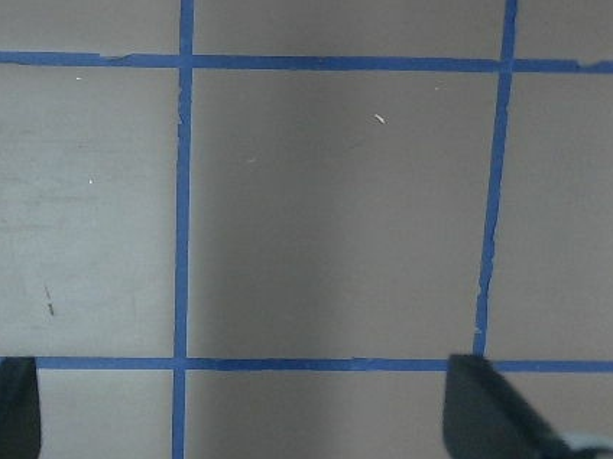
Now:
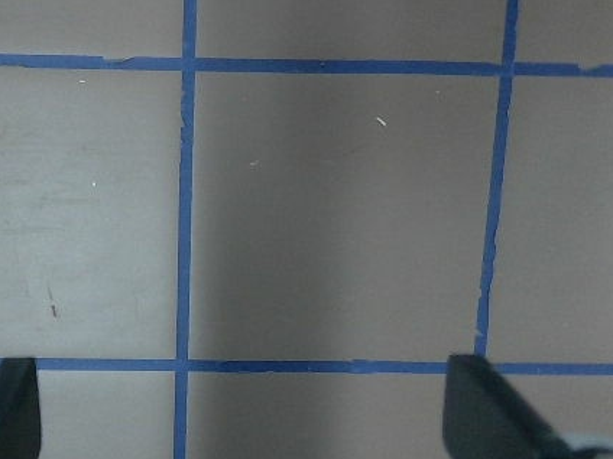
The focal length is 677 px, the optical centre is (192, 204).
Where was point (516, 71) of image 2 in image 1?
[515, 68]
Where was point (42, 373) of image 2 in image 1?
[41, 371]
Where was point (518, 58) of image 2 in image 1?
[517, 55]
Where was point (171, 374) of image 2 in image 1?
[169, 373]
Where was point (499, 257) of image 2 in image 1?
[498, 254]
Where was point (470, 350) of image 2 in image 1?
[469, 348]
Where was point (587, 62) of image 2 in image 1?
[587, 59]
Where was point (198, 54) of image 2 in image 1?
[196, 51]
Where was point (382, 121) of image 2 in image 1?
[380, 118]
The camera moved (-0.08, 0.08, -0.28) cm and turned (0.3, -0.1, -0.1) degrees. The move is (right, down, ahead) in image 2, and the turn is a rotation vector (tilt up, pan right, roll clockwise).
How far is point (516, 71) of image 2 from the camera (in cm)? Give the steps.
Same point in image 1: (515, 68)
Lens distortion: small
Without the rotation = (515, 68) rotated by (-0.3, 0.1, 0.1) degrees = (516, 72)
Parallax in y = 72 - 71 = 1 px, too small to triangulate
Depth ≈ 50.9 cm
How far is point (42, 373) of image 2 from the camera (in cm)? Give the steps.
Same point in image 1: (41, 371)
Lens distortion: small
Without the rotation = (41, 371) rotated by (-0.3, 0.1, 0.1) degrees = (42, 374)
Parallax in y = 374 - 373 = 1 px, too small to triangulate
Depth ≈ 54.4 cm
